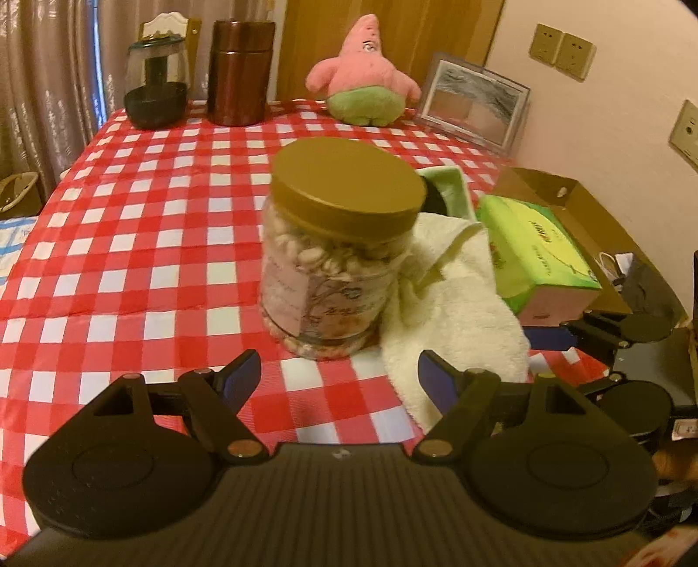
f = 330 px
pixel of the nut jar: (x=336, y=262)
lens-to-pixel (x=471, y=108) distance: 57.0 cm
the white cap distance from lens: Not in this picture
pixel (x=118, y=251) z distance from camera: 27.2 cm
